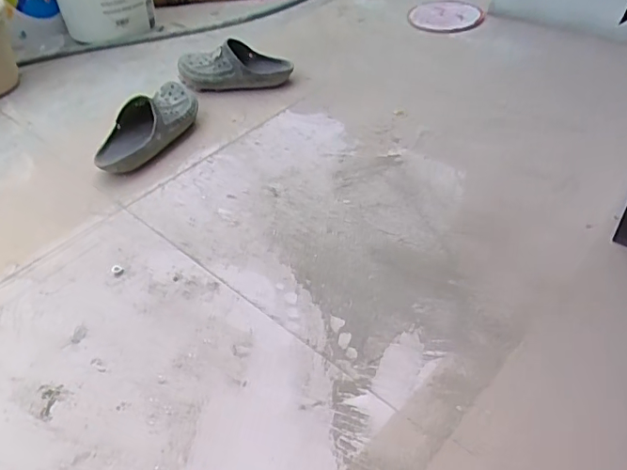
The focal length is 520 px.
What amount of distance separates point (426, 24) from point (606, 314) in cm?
80.0

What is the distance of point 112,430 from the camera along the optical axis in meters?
0.562

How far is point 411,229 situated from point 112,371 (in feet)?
1.411

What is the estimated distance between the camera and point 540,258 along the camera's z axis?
69.0 centimetres

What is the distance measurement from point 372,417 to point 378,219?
1.006 feet

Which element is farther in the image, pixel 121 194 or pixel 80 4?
pixel 80 4

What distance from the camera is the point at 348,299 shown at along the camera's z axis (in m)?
0.665

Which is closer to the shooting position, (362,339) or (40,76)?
(362,339)

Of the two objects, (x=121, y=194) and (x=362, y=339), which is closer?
(x=362, y=339)

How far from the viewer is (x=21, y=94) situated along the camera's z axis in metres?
1.361

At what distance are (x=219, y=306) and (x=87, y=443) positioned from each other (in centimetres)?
20.9

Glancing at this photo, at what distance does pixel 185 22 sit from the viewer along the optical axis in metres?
1.557

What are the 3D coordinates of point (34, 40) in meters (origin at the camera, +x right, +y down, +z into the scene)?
(-0.833, -0.579, 1.564)

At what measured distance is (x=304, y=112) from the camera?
38.33 inches

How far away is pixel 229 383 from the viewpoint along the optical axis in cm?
59.0

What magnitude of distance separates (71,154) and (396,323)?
66.9 centimetres

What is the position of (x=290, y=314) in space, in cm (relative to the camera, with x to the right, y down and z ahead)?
(-2.8, 9.9, 65.2)

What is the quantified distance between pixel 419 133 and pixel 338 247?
304mm

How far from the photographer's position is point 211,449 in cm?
53.8

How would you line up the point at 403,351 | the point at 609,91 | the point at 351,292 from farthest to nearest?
the point at 609,91
the point at 351,292
the point at 403,351

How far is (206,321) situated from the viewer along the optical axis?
2.147 ft

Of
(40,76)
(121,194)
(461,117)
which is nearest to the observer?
(121,194)

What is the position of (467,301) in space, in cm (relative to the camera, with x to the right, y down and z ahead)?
(18.9, 8.1, 64.3)
